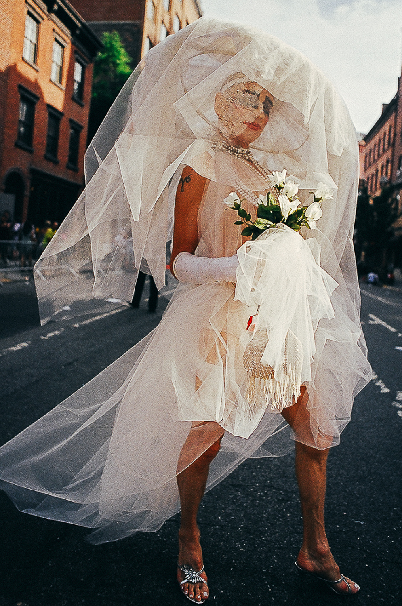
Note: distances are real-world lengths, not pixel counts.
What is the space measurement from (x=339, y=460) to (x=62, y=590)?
208 cm

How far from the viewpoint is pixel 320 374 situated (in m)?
2.05

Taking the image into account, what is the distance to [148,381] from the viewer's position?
206 cm

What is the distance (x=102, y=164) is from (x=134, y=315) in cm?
698

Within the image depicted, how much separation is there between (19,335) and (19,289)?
5767 mm

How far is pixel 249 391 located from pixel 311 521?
0.63 meters

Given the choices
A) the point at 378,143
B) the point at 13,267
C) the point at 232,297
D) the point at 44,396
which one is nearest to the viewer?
the point at 232,297

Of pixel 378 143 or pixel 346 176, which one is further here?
pixel 378 143

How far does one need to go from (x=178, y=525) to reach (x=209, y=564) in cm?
34

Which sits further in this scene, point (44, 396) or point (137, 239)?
point (44, 396)

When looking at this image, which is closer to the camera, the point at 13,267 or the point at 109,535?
the point at 109,535

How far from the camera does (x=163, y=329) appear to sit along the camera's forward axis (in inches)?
83.1

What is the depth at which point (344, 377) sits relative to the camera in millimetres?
2080

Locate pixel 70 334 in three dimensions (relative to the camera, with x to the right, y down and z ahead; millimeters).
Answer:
(-1878, 449, 7367)

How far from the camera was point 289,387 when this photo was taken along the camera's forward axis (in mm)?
1920

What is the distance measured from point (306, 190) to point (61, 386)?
330cm

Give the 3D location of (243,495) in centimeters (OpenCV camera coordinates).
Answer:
(24, 107, 287)

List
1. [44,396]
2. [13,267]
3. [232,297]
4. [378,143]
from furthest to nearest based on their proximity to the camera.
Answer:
[378,143] → [13,267] → [44,396] → [232,297]

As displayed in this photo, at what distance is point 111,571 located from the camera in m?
2.08

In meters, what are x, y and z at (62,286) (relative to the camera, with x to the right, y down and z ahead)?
(-0.66, -0.08, 2.43)

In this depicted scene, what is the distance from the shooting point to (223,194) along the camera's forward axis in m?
2.09

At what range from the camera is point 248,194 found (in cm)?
206

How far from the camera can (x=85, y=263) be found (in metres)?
2.36
